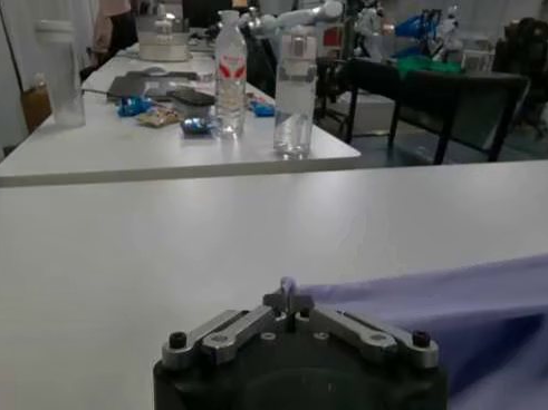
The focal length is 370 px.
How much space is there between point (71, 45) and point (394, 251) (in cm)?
70.5

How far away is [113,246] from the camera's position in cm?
36.1

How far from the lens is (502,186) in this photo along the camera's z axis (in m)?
0.574

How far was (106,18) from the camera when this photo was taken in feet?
13.088

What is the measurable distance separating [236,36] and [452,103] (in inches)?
76.52

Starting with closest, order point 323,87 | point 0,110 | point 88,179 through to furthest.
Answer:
1. point 88,179
2. point 0,110
3. point 323,87

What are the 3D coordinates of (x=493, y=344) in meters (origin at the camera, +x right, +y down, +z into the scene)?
(0.150, 0.095, 0.251)

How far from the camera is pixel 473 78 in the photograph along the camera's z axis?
87.60 inches

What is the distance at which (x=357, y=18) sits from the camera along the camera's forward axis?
5.694 metres

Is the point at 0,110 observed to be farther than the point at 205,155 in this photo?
Yes

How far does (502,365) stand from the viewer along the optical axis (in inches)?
9.63

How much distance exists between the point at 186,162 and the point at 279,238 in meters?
0.264

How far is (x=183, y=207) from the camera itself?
44.8 centimetres

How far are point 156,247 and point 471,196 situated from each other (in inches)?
17.32

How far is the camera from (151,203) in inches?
17.78

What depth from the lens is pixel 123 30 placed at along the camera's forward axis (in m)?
4.056

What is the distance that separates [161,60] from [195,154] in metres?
1.583

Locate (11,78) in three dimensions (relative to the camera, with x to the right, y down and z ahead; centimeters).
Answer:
(-170.9, -82.4, 234.4)

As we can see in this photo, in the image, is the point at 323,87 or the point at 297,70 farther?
the point at 323,87

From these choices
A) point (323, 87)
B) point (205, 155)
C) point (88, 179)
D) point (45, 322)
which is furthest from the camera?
point (323, 87)

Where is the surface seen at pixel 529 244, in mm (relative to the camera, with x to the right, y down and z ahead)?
(291, 45, 422)

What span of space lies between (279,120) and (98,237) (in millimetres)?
380

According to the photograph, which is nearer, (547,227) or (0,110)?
(547,227)
